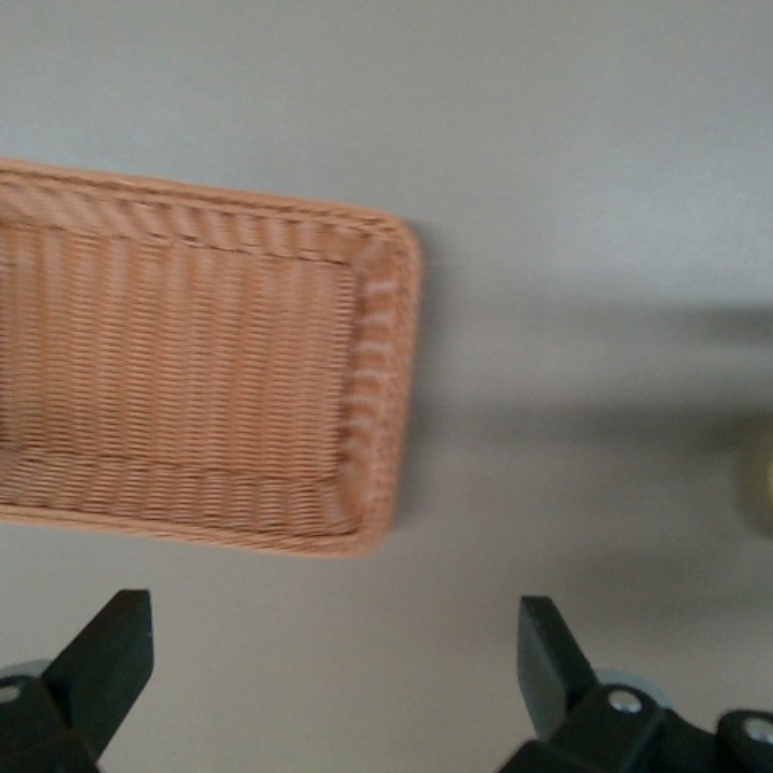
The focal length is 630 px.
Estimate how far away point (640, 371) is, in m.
0.499
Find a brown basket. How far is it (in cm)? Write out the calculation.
Location: (136, 355)
Endpoints: (122, 531), (161, 180)
Apparent size = √((161 − 122)² + (531 − 180)²) = 353 px
Real size ≈ 24.4 cm
Distance = focal length × real size ÷ apparent size = 630 × 24.4 ÷ 353 = 43.5 cm
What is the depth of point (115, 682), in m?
0.130
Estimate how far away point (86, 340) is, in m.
0.472
